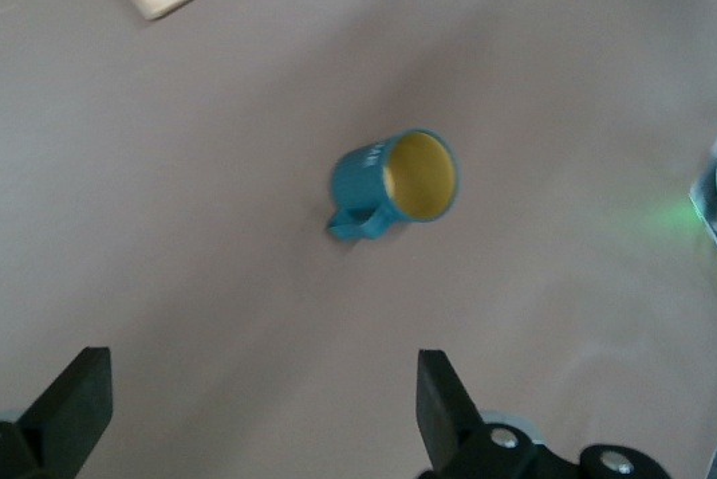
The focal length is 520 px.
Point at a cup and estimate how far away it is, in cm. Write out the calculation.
Location: (400, 179)
Edge pixels: (336, 201), (455, 164)
Size in the image = √((455 - 336)² + (201 - 164)²) = 125 px
Real size ≈ 11.5 cm
Distance from the camera = focal length × real size / size in the image = 520 × 11.5 / 125 = 47.8 cm
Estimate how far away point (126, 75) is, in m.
0.443
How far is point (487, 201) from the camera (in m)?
0.606
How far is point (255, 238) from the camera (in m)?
0.472
